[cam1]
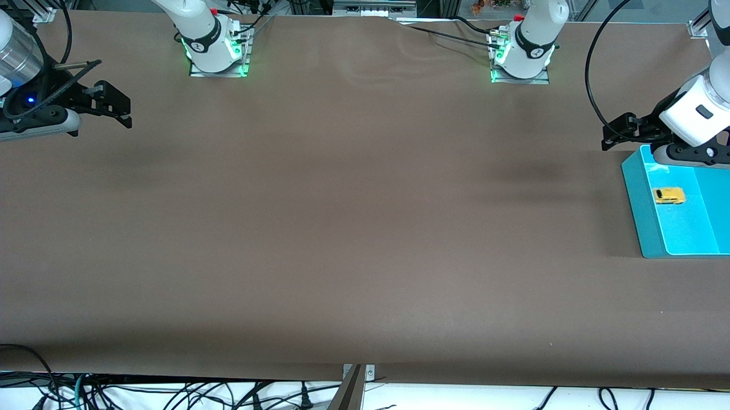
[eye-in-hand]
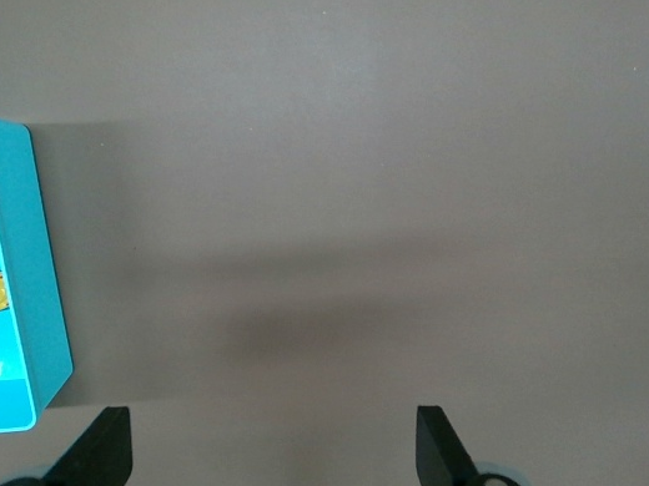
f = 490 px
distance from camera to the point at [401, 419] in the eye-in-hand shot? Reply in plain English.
Maybe 60.9cm.
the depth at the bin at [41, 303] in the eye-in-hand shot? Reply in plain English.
About 51.1cm from the camera.
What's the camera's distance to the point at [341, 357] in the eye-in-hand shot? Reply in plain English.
Roughly 58.8cm from the viewpoint.
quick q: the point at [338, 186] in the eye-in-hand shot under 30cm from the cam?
no
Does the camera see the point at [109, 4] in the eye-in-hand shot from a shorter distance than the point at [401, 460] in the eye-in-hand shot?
yes
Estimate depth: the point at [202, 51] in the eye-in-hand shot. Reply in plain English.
Close to 50.8cm.
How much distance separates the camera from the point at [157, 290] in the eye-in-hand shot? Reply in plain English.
It's 56.2cm away.
